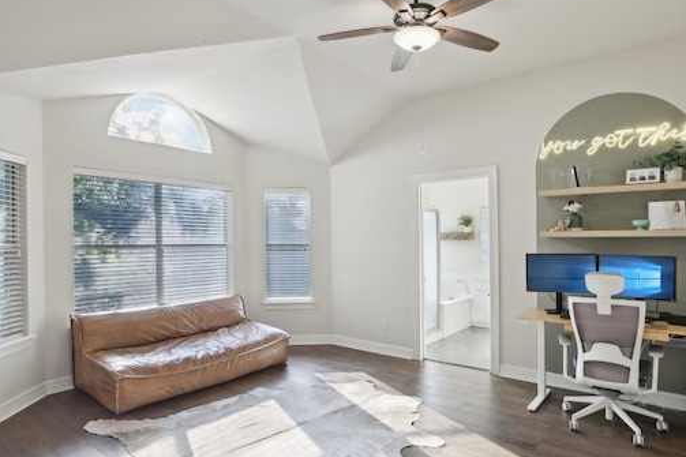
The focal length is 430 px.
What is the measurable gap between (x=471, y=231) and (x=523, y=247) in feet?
9.06

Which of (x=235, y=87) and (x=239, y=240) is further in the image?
(x=239, y=240)

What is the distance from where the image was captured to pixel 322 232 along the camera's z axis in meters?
5.71

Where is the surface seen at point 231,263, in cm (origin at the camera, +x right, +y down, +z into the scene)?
(-145, 47, 553)

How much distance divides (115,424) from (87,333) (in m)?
1.08

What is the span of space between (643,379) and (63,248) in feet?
16.4

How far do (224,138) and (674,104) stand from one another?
4678mm

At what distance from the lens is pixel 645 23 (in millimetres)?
3315

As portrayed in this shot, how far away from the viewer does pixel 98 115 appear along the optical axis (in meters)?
4.37

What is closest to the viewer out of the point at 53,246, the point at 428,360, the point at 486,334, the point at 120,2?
the point at 120,2

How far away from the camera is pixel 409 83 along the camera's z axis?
4.58 meters

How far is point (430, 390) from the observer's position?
3.87m

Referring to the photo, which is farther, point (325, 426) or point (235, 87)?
point (235, 87)

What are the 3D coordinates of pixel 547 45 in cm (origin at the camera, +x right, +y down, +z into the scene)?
(173, -154, 366)

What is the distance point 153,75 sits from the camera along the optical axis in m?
3.86

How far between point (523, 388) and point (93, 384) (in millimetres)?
3893

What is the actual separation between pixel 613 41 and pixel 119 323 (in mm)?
5116

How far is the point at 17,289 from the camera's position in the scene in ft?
12.1

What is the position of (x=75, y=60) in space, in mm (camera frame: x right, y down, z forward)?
(-1883, -1176, 3082)

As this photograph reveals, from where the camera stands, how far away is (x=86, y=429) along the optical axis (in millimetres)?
3150

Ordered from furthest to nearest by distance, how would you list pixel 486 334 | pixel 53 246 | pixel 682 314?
1. pixel 486 334
2. pixel 53 246
3. pixel 682 314

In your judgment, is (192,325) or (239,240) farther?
(239,240)

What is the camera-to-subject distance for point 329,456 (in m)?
2.68
